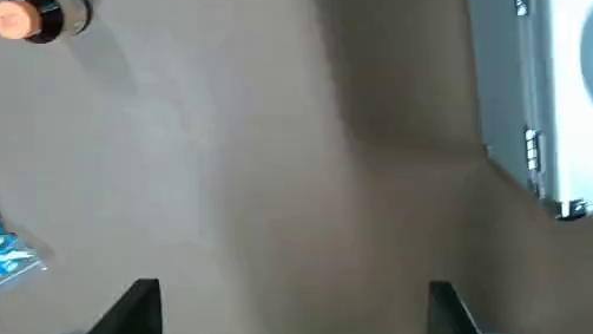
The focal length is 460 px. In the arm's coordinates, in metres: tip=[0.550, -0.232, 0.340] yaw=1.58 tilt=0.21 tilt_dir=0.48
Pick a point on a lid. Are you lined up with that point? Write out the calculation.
Lid: pixel (14, 18)
Where the gripper would land: (287, 87)
Gap right in the image: about -0.206 m
Gap up in the image: about 0.079 m
Image right, in the arm's axes = (cos(yaw), sin(yaw)) = (cos(1.58), sin(1.58)) = (-0.009, 1.000)
Image up, in the arm's axes = (-sin(yaw), cos(yaw)) = (-1.000, -0.009)
Move = gap right * image right + gap up * image up = -0.206 * (-0.009, 1.000) + 0.079 * (-1.000, -0.009) = (-0.077, -0.207) m
Target = tip + move = (0.550, -0.232) + (-0.077, -0.207) = (0.473, -0.439) m
Length of the move = sqrt((-0.077)^2 + (-0.207)^2) = 0.221 m
Lined up (within 0.02 m)? 0.221 >= 0.02, so no
